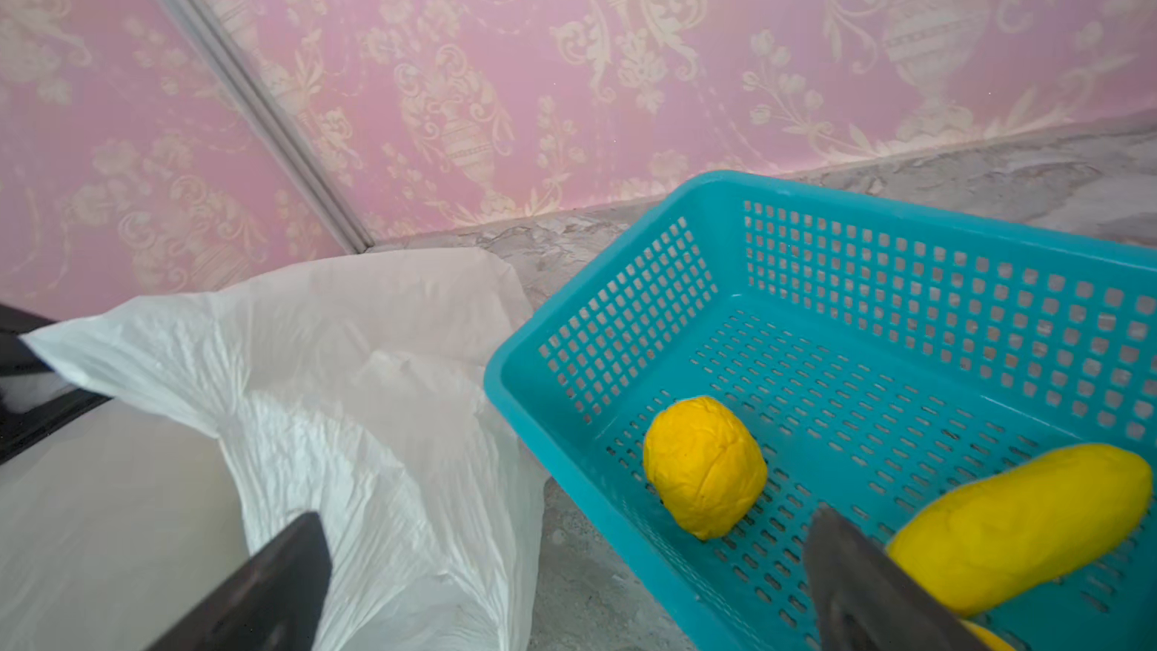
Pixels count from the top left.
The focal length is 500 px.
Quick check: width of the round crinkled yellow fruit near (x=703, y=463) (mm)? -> Something like 65 millimetres.
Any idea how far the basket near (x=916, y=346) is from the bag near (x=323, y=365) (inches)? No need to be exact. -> ~15 inches
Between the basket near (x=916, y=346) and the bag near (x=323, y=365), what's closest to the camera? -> The bag is the nearer one.
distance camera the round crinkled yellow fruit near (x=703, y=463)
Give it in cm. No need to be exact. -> Close to 29 centimetres.
